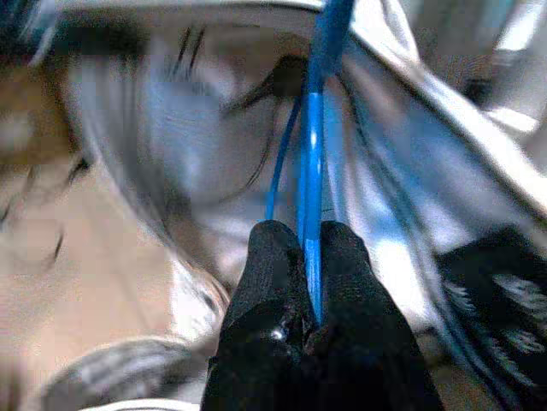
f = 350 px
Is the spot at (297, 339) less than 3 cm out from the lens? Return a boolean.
false
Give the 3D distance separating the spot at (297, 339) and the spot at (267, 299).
9 mm
